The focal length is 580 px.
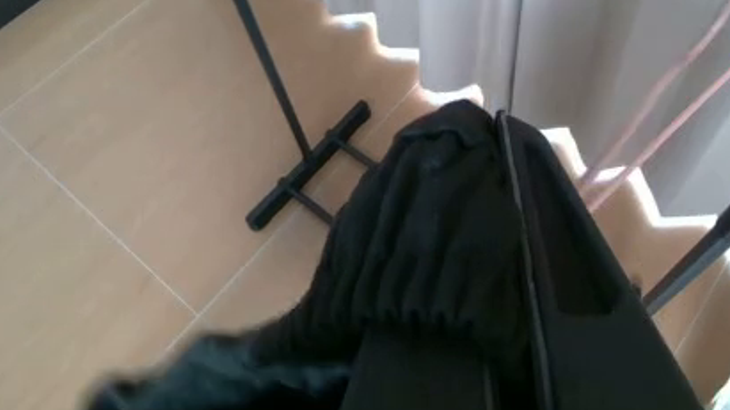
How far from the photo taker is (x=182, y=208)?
140.7cm

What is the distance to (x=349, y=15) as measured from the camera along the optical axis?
59.98 inches

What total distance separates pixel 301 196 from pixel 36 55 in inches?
35.27

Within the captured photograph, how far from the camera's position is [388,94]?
4.775 ft

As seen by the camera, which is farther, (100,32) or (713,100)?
(100,32)

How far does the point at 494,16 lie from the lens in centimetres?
103.4

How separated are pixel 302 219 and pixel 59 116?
71.8cm

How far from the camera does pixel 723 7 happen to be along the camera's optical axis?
749 millimetres

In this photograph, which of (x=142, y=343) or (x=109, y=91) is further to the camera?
(x=109, y=91)

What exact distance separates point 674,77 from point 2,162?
153.4 centimetres

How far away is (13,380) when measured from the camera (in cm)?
128.1

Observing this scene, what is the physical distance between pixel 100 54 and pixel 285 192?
0.716 meters

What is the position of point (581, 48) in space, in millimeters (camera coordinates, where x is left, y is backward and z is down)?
(-408, -1019, -293)

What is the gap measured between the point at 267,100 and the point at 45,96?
587mm

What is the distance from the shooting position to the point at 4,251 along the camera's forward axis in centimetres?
141.4

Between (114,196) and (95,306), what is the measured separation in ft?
0.864

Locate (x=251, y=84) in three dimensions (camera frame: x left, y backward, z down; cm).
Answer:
(29.0, -153.7, -31.8)

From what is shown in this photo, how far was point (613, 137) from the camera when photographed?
1.105 metres

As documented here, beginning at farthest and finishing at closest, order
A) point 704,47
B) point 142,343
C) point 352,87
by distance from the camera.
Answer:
point 352,87 → point 142,343 → point 704,47

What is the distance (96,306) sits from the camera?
132.9cm

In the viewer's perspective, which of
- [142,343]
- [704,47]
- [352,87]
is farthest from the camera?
[352,87]

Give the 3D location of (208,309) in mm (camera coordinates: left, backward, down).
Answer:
(323, -1295, 219)

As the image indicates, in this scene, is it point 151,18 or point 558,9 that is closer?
point 558,9
